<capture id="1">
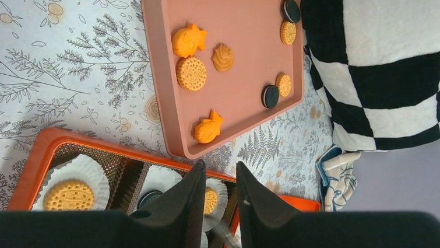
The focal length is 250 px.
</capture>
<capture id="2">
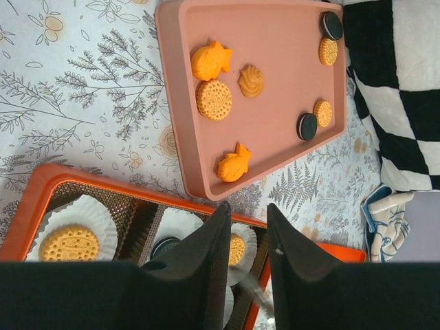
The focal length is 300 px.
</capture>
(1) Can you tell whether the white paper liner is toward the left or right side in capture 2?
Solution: left
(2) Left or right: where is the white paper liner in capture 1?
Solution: left
